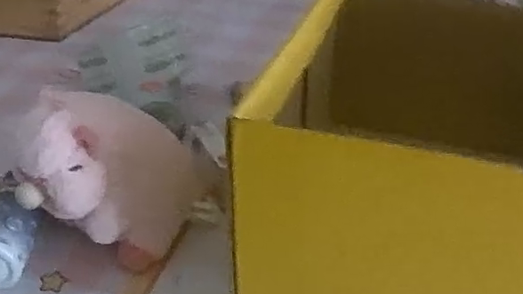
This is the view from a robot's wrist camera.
### If someone said the pink plush toy is to the right of the small spray bottle at (1, 243) in this photo, would they be right?
yes

### In normalised coordinates running from -1 at the left edge to +1 at the right edge, is the open yellow cardboard box at (488, 250)'s horizontal coordinate negative or positive?
positive

### If you walked around to the far side and faced the camera, would the small spray bottle at (1, 243) be on your left or right relative to the pink plush toy?
right

### Taking x to grow rightward, would the offset dx = x_centre - x_object for the open yellow cardboard box at (488, 250) be negative or positive?
negative

